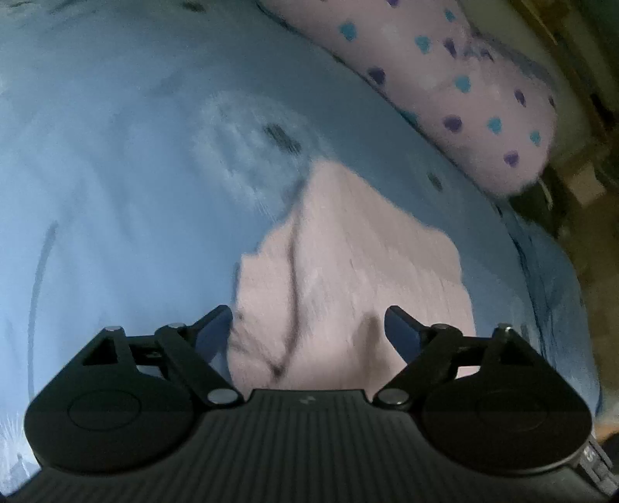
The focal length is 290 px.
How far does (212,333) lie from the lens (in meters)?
0.117

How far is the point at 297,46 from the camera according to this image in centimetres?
49.6

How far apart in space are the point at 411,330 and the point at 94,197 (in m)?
0.216

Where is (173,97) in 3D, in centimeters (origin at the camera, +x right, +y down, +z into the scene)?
(-14.0, -15.0, 24.6)

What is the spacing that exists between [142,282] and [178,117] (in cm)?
16.5

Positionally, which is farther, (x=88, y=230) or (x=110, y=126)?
(x=110, y=126)

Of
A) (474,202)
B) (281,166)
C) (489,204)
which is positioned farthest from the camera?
(489,204)

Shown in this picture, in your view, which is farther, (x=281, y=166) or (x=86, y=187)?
(x=281, y=166)

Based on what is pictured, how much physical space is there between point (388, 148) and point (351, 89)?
155 mm

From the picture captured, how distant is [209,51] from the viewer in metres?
0.323

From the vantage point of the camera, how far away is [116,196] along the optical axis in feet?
0.572

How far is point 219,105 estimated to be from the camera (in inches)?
10.88

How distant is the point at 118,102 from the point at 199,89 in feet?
0.318

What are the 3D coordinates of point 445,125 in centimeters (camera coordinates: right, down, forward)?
(30.7, -26.7, 56.3)

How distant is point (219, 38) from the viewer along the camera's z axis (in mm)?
355

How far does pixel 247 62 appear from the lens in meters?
0.357

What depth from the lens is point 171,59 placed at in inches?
10.68
